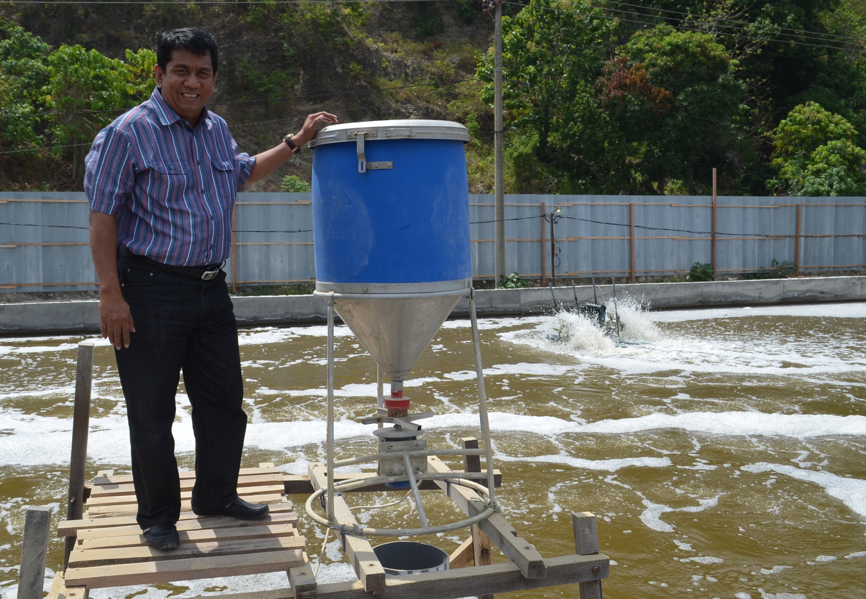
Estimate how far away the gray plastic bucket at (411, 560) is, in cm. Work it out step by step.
Opposite edges: (378, 560), (447, 553)
True size: about 30.0 cm
Size in the image = sqrt((447 - 378)^2 + (560 - 553)^2) = 69 px
Focal length: about 750 px
Depth = focal length * true size / size in the image = 750 * 30.0 / 69 = 326.1 cm
